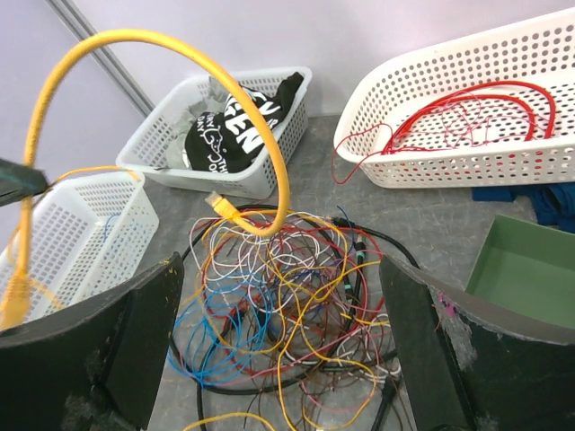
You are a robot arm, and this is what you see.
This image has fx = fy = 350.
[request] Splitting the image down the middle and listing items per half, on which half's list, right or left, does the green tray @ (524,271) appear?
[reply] Right
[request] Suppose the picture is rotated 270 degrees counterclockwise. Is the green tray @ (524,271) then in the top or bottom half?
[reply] Bottom
